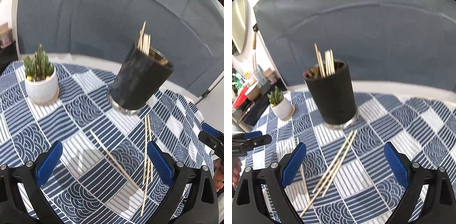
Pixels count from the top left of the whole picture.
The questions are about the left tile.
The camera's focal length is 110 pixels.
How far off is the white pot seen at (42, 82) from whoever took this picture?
Looking through the camera, the white pot seen at (42, 82) is about 16.0 cm away.

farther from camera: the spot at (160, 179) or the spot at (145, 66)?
Of the spot at (160, 179) and the spot at (145, 66), the one farther from the camera is the spot at (160, 179).

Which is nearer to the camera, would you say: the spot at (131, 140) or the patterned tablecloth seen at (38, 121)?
Of the spot at (131, 140) and the patterned tablecloth seen at (38, 121), the one in front from the camera's view is the patterned tablecloth seen at (38, 121).

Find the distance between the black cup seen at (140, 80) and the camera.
The camera sees the black cup seen at (140, 80) at a depth of 20.4 cm.

